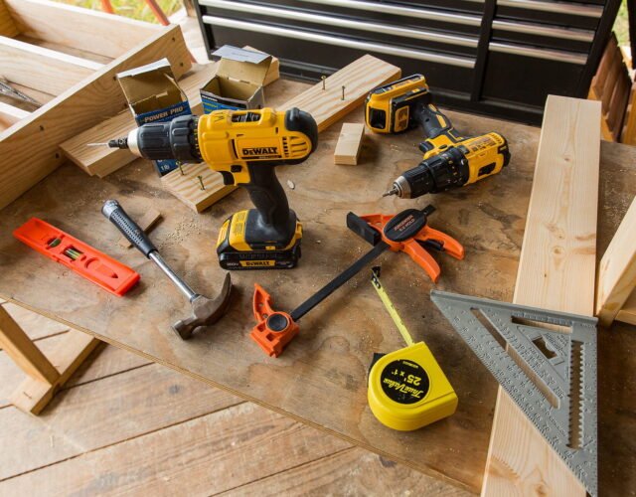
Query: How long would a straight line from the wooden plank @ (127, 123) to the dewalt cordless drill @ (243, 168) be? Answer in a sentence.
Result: The segment joining the wooden plank @ (127, 123) and the dewalt cordless drill @ (243, 168) has a length of 321 mm.
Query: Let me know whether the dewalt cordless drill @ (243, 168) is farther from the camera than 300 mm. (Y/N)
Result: Y
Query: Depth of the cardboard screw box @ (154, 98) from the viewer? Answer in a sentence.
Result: The depth at the cardboard screw box @ (154, 98) is 915 mm.
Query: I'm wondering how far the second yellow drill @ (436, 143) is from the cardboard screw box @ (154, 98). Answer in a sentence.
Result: The real-world distance between the cardboard screw box @ (154, 98) and the second yellow drill @ (436, 143) is approximately 377 mm.
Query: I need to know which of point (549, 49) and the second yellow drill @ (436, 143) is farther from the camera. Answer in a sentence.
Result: Of point (549, 49) and the second yellow drill @ (436, 143), the more remote from the camera is point (549, 49).
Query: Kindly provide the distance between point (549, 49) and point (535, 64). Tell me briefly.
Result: The estimated distance from point (535, 64) to point (549, 49) is 40 mm.
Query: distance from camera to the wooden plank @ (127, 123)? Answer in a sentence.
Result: Looking through the camera, the wooden plank @ (127, 123) is about 1036 mm away.
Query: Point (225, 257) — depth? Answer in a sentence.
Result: From the viewpoint of this photo, point (225, 257) is 848 mm away.
